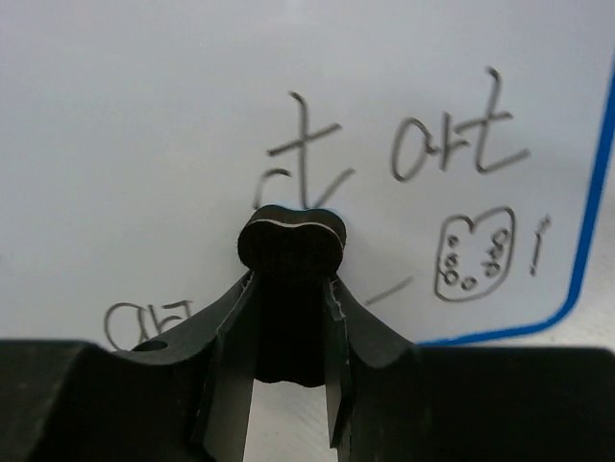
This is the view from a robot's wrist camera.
Tell me whether the small black eraser at [291, 241] is closer to the camera than the surface at [360, 293]. Answer yes or no. -> Yes
Please verify whether the lens is less than 7 centimeters from the surface at [90, 403]. Answer yes or no. -> Yes
Next, the distance between the surface at [321, 322] and the small black eraser at [291, 241]. -> ~3.4 centimeters
closer one? the surface at [105, 388] / the surface at [318, 269] -> The surface at [105, 388]
Compared to the surface at [236, 422], how much farther from the lens is the surface at [320, 343]? -> ~5.3 centimeters
Report the depth value at the surface at [321, 322]. -> ~14.3 centimeters
